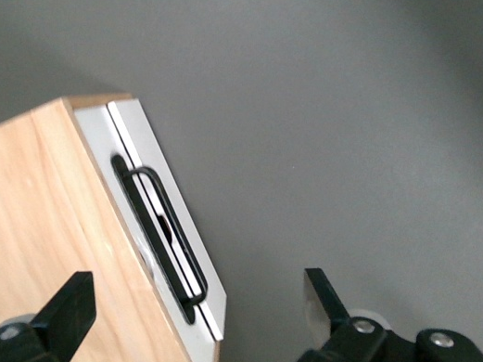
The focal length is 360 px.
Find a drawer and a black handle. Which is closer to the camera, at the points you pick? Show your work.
Drawer: pixel (118, 132), depth ~ 41.5 cm
Black handle: pixel (125, 175), depth ~ 36.8 cm
Comparison: 36.8 < 41.5
Closer: black handle
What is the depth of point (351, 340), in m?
0.099
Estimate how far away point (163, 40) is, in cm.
49.9
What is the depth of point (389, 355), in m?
0.100
